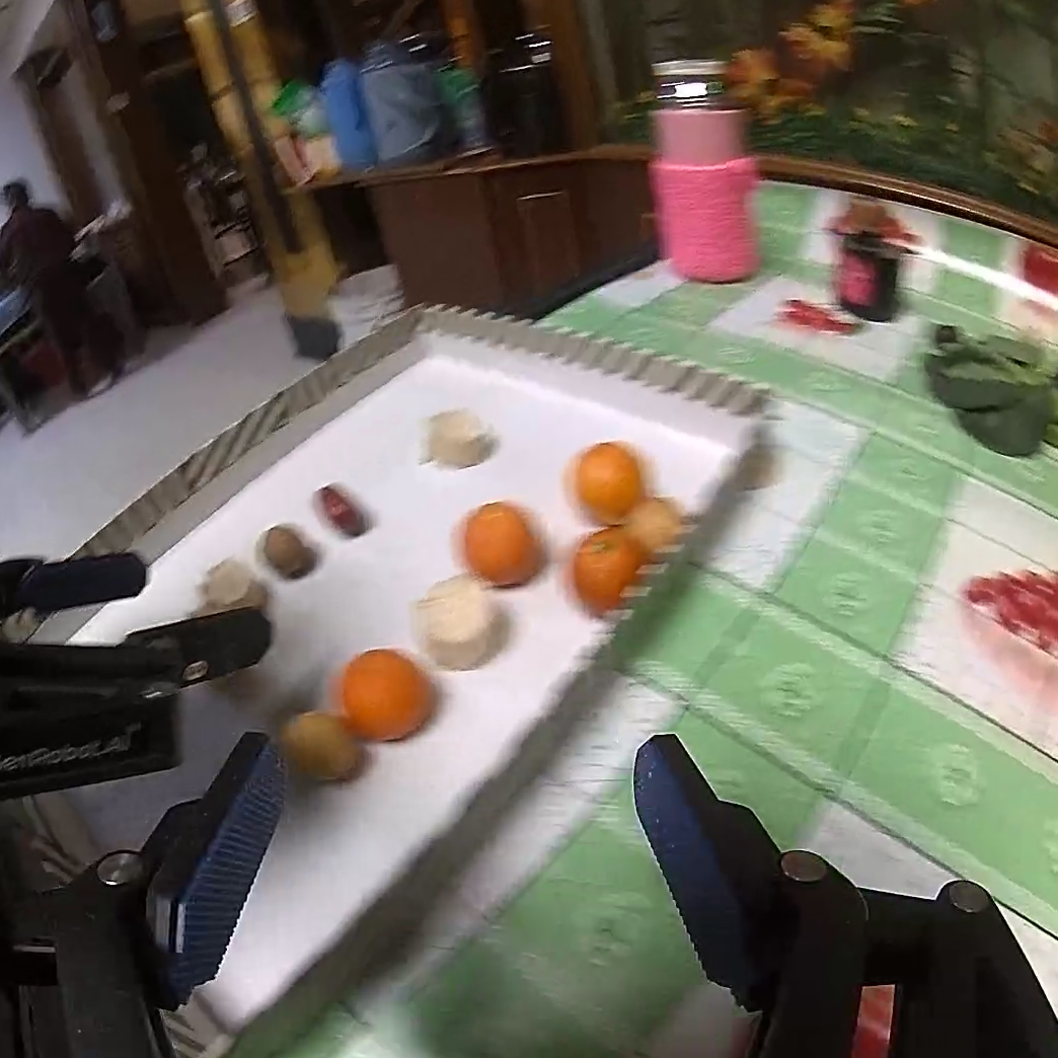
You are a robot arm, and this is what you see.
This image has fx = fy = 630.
Not the length, the width: how wide is the orange seen at (385,694) (cm)? No need to be exact.
Answer: About 3 centimetres
Not the length, the width: how wide is the brown fruit seen at (321,747) (cm)? No need to be exact.
Answer: About 3 centimetres
Depth to the cream ball seen at (463,635), please. Answer in cm. No need to be exact.
Answer: About 21 centimetres
What distance separates the brown fruit seen at (321,747) from the camera (cm)? No need to be exact.
Answer: About 19 centimetres
What is the distance between the camera and the cloth seen at (846,694) (cm)? No need to be exact.
Answer: About 18 centimetres
